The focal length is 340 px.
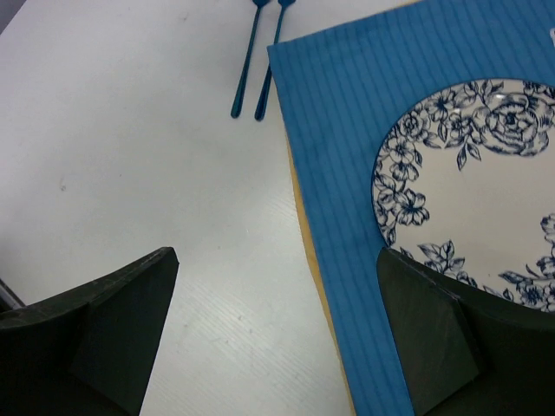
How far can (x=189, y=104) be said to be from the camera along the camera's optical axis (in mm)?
421

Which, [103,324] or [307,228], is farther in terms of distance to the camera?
[307,228]

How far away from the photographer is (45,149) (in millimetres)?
458

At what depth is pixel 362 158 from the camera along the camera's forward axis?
35.1 centimetres

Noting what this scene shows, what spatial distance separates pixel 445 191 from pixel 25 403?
334 millimetres

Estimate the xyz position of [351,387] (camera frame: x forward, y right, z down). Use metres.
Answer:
(0.298, 0.068, 0.159)

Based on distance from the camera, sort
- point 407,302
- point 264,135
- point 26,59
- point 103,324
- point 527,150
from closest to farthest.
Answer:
1. point 103,324
2. point 407,302
3. point 527,150
4. point 264,135
5. point 26,59

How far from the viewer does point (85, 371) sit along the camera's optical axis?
80mm

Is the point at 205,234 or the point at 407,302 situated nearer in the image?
the point at 407,302

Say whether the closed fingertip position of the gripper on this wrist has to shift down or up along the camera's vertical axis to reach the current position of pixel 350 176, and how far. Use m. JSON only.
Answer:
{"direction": "up", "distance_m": 0.052}

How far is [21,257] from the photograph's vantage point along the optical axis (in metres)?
0.426

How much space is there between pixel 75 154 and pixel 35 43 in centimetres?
21.6

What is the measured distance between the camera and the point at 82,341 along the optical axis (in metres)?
0.079

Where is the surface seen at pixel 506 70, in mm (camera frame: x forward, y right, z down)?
(339, 233, -137)

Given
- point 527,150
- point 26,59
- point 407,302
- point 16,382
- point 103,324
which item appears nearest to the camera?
point 16,382

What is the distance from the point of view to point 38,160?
1.498 feet

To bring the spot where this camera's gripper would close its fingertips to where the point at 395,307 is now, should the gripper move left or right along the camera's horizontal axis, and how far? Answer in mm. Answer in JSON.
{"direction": "right", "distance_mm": 44}

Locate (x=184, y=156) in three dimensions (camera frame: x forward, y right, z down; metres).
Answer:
(0.406, -0.107, -0.060)

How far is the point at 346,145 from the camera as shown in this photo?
0.358 metres

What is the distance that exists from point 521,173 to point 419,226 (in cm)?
10.4

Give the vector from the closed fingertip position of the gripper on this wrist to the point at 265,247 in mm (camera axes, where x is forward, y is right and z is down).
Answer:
(208, -9, 22)

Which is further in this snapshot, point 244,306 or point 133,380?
point 244,306

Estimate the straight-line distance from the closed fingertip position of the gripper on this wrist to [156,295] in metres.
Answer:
0.051

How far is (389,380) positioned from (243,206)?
0.217 meters

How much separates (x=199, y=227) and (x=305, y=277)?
0.129 meters

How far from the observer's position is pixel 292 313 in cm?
33.6

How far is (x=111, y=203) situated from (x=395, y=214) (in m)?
0.327
